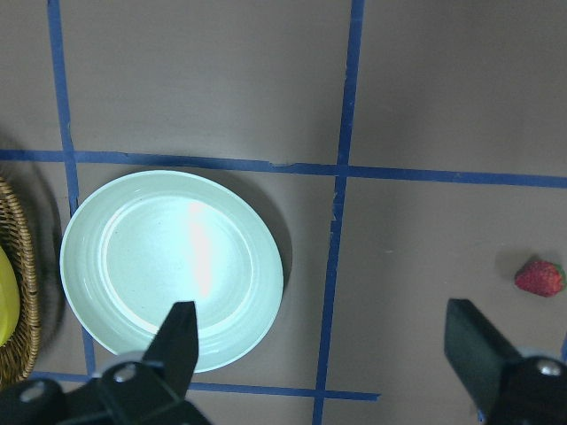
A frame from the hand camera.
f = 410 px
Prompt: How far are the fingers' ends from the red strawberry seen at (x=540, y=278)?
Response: 28.7 cm

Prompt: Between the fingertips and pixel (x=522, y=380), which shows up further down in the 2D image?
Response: pixel (x=522, y=380)

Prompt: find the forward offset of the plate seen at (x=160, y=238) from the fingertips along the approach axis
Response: 21.2 cm

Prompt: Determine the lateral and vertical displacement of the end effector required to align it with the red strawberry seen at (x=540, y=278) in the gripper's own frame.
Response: right: 20.2 cm, down: 6.0 cm

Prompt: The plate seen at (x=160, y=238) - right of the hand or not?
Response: nope

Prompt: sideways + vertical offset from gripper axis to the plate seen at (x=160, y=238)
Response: left: 13.4 cm, down: 3.1 cm

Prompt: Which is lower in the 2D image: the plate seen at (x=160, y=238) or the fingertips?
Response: the fingertips

